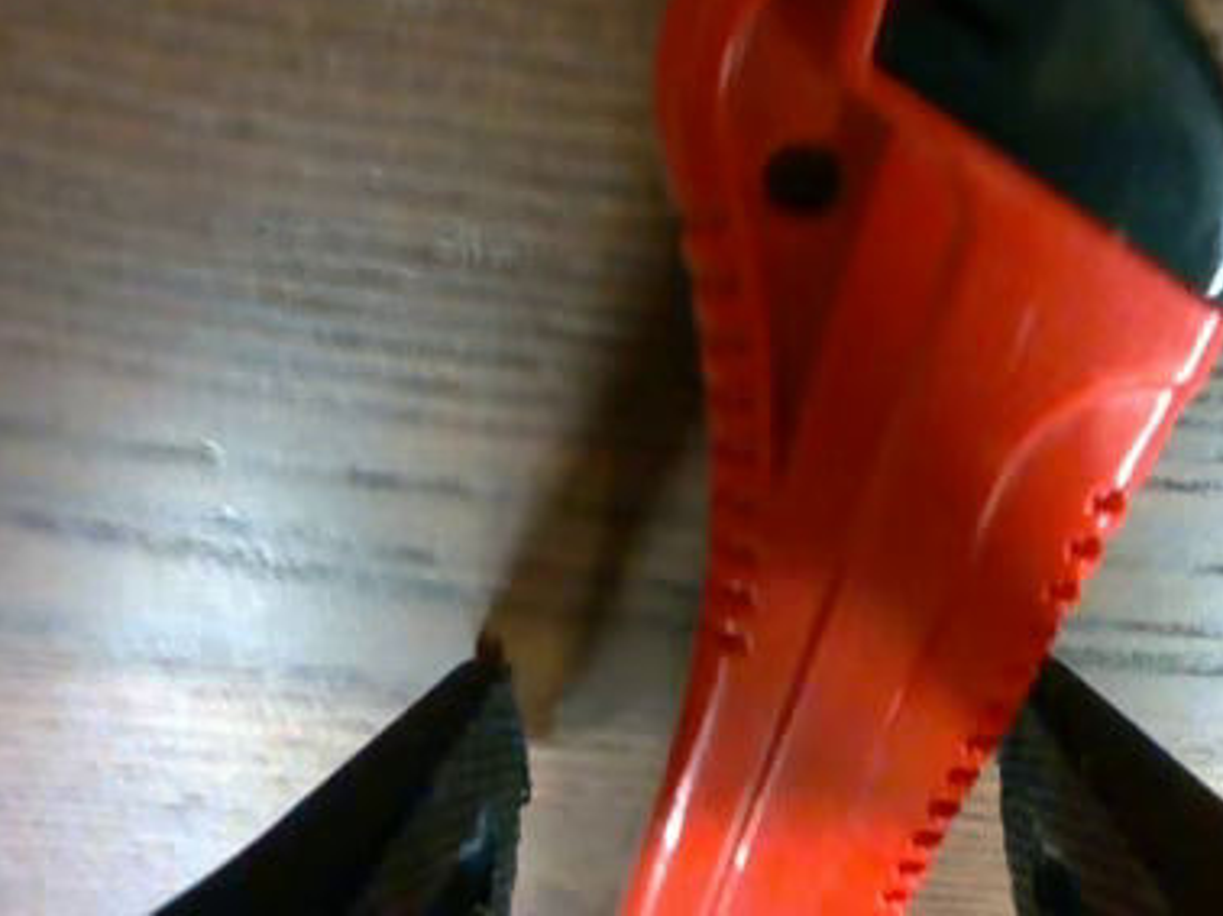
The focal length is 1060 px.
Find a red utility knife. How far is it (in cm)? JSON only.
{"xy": [952, 134], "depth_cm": 6.2}
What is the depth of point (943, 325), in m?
0.07
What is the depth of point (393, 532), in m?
0.09
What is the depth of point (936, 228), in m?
0.06
